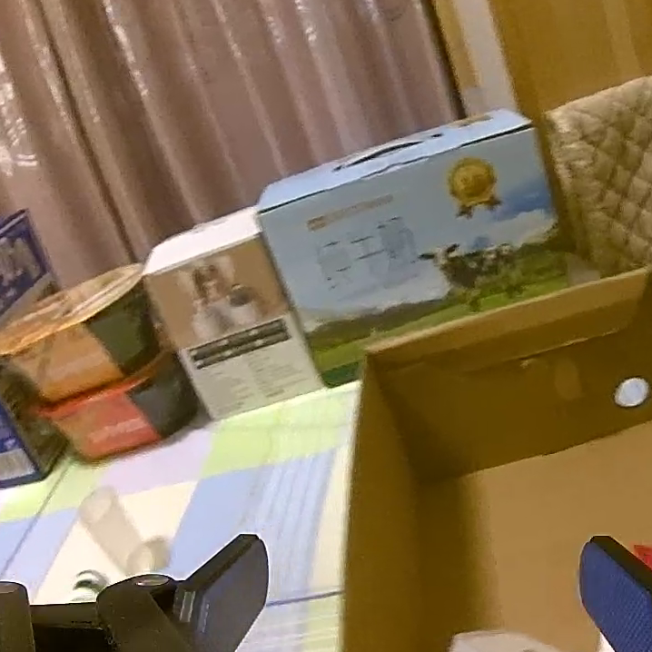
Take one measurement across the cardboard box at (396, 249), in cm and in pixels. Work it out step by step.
Physical size ~ 27.5 cm
Endpoints: (286, 291), (551, 192)
Size in pixels = sqrt((551 - 286)**2 + (291 - 192)**2) = 283 px
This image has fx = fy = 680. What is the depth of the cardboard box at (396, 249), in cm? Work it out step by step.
Depth = focal length * physical size / size in pixels = 680 * 27.5 / 283 = 66.1 cm
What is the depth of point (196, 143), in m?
1.52
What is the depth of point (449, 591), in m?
0.43
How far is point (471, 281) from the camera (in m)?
0.67
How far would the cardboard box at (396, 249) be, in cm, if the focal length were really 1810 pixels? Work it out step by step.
Depth = focal length * physical size / size in pixels = 1810 * 27.5 / 283 = 175.9 cm
